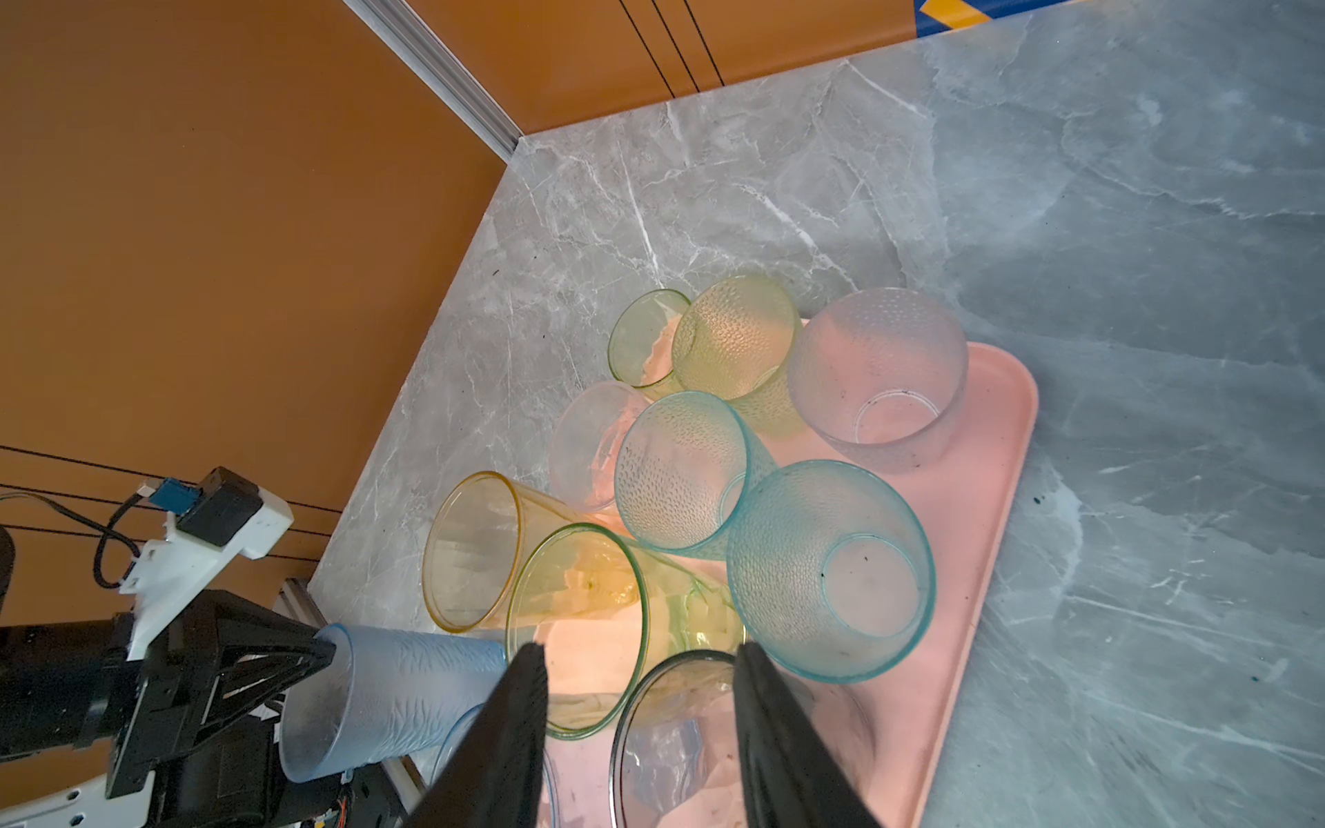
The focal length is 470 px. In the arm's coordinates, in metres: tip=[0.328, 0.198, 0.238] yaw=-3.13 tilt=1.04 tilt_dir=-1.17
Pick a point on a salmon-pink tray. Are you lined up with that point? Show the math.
Salmon-pink tray: pixel (959, 493)
Where the gripper would land if lowered straight down: (804, 664)
Offset right in the image ≈ 0.067 m
Offset up in the image ≈ 0.080 m
Image right, in the arm's axes = (cos(yaw), sin(yaw)) = (cos(-3.13), sin(-3.13)) = (-1.000, -0.012)
Image up, in the arm's axes = (-sin(yaw), cos(yaw)) = (0.012, -1.000)
Move = offset right × image right + offset up × image up = 0.067 × (-1.000, -0.012) + 0.080 × (0.012, -1.000) = (-0.066, -0.081) m
New position = tip + move = (0.328, 0.198) + (-0.066, -0.081) = (0.262, 0.117) m
Length of the move = √((-0.066)² + (-0.081)²) = 0.104 m
Lined up (within 0.02 m)? 0.104 ≥ 0.02, so no
